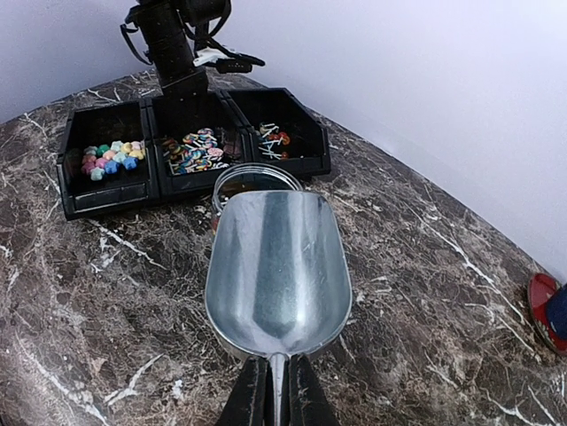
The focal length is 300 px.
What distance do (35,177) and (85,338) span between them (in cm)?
28.8

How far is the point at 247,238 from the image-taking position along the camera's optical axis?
14.8 centimetres

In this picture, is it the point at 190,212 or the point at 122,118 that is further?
the point at 122,118

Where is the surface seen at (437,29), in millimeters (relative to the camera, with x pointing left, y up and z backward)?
(-282, 319, -409)

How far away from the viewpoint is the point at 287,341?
111 millimetres

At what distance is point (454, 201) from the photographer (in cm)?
50.0

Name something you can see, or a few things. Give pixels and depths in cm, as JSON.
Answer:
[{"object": "empty scoop", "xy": [276, 267], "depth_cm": 14.0}, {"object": "candies", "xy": [197, 149], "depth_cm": 44.9}]

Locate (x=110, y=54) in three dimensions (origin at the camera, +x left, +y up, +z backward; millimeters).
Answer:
(418, 401, -618)

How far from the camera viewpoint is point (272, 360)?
8.6 centimetres

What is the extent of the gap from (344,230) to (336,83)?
363 mm

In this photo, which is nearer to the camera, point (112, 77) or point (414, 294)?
point (414, 294)

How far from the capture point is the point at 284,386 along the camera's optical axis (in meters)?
0.072

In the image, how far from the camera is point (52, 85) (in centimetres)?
53.9

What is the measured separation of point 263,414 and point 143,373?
0.744 feet

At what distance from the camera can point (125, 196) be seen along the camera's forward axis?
0.332 m

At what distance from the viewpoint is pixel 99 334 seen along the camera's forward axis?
0.244m

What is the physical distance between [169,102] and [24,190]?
263 millimetres

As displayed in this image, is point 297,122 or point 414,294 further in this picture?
point 297,122
